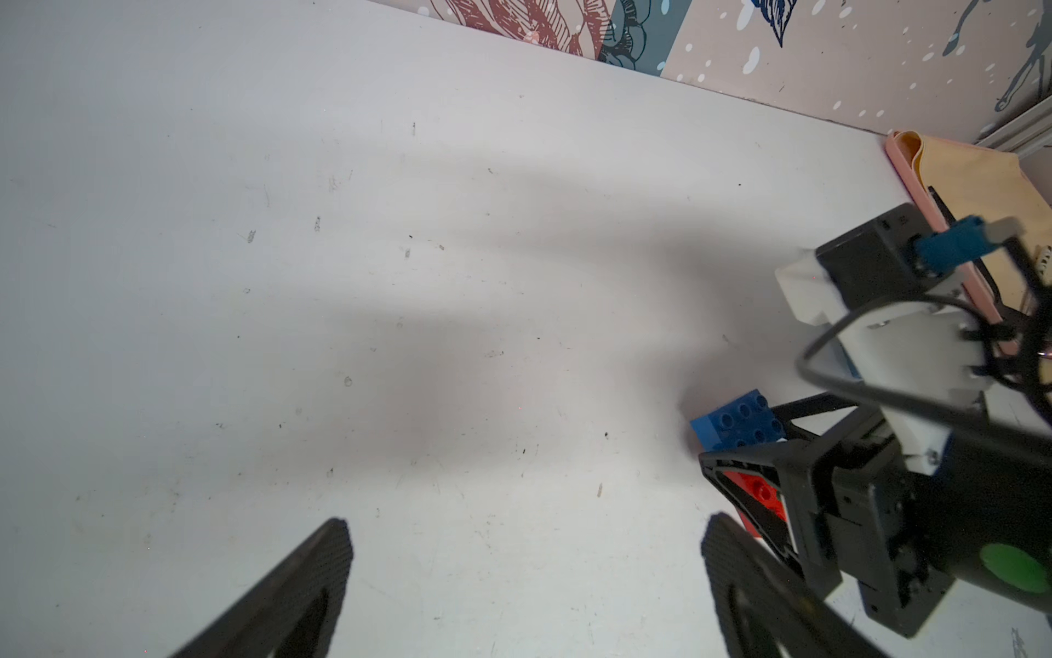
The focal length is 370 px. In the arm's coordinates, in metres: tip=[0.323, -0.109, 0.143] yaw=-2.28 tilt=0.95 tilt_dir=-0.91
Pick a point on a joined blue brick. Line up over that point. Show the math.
Joined blue brick: at (743, 423)
Where the gripper would land: (463, 522)
Gap right in the image: about 0.173 m
Gap up in the image: about 0.052 m
Image right, in the arm's axes = (cos(yaw), sin(yaw)) = (cos(-2.28), sin(-2.28)) = (-0.651, -0.759)
Image up, in the arm's axes = (-sin(yaw), cos(yaw)) = (0.759, -0.651)
Move = gap right * image right + gap up * image up = 0.173 * (-0.651, -0.759) + 0.052 * (0.759, -0.651) = (-0.073, -0.165) m
Goal = tip + move = (0.323, -0.109) + (-0.073, -0.165) = (0.250, -0.274) m
Distance to move = sqrt((-0.073)^2 + (-0.165)^2) = 0.180 m
Lined up before the move (within 0.02 m)? 0.180 >= 0.02, so no
